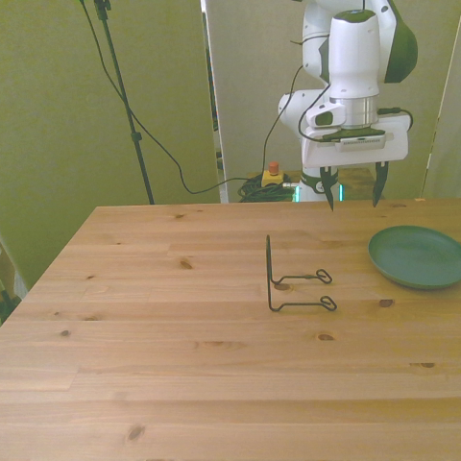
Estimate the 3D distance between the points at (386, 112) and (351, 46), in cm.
14.1
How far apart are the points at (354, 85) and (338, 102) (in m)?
0.038
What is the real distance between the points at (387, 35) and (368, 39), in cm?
11.1
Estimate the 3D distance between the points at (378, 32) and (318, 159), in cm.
23.0
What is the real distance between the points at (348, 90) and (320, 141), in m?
0.102
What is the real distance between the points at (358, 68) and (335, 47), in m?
0.052
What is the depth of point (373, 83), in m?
0.638
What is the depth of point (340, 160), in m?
0.716
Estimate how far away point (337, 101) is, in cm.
65.6
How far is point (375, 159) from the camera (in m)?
0.714
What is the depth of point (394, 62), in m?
0.685
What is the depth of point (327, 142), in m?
0.703
